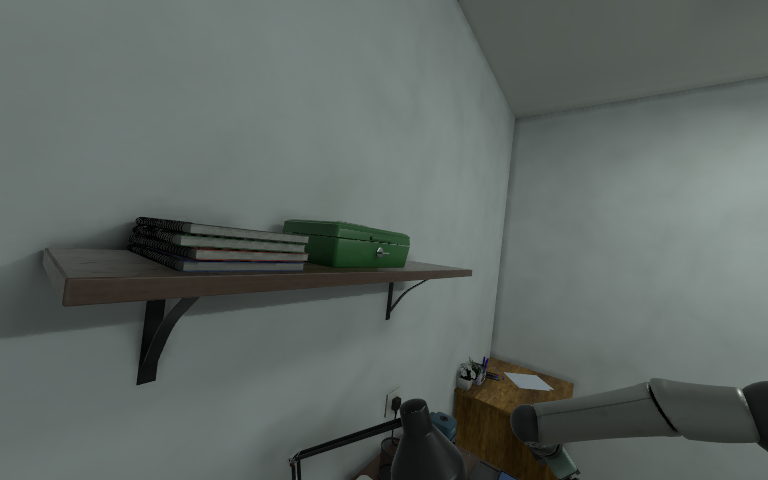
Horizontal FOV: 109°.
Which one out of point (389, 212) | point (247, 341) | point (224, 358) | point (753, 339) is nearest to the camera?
point (224, 358)

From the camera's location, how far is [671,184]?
1611 mm

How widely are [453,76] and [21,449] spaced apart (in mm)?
1534

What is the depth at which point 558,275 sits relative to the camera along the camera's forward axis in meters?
1.90

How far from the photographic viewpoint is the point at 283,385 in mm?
649

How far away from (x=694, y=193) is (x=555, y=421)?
1.85 metres

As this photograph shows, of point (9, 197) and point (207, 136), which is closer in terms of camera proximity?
point (9, 197)

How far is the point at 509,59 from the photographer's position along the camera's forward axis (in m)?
1.52

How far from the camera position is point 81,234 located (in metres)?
0.37

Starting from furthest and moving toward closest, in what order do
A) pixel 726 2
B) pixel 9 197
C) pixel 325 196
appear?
pixel 726 2 → pixel 325 196 → pixel 9 197

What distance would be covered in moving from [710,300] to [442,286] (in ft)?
4.88

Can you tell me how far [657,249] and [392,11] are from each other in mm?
1914

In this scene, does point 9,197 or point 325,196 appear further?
point 325,196

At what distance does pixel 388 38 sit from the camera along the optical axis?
85.3 cm

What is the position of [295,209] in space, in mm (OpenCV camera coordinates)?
(-204, -70, 636)

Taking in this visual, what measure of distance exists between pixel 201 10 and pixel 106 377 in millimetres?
594

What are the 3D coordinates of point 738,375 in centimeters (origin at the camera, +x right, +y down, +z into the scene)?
(180.8, 69.1, 141.1)

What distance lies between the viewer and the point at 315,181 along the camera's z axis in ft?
2.21

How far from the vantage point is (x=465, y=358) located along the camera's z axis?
167.3 centimetres

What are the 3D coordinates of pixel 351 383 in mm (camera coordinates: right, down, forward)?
(-99, 438, 844)

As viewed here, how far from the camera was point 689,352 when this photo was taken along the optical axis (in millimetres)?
1517

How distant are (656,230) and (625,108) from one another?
79.5cm

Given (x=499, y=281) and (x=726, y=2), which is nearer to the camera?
(x=726, y=2)
